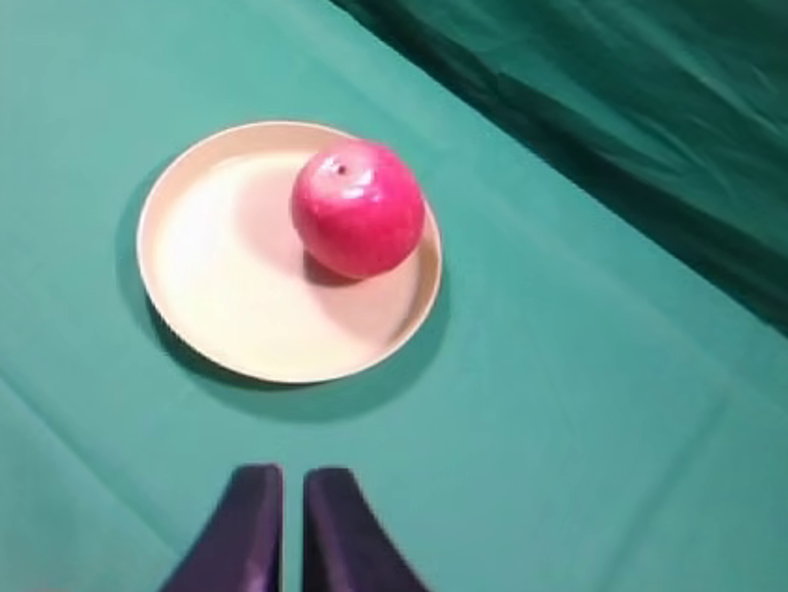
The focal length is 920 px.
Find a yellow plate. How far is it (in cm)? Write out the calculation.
Pixel: (233, 280)
Opposite edges: (178, 160), (392, 351)
Size in the image = √((392 − 178)² + (351 − 160)²) = 287 px
Actual size ≈ 18.3 cm
Distance from the camera = focal length × actual size / size in the image = 920 × 18.3 / 287 = 58.7 cm
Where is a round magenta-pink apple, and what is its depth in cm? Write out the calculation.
Pixel: (356, 195)
Opposite edges: (327, 147), (388, 269)
Size in the image = √((388 − 327)² + (269 − 147)²) = 136 px
Actual size ≈ 8.1 cm
Distance from the camera = focal length × actual size / size in the image = 920 × 8.1 / 136 = 54.8 cm
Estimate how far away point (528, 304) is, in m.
0.581
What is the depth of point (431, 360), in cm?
55.6
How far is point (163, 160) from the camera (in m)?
0.615
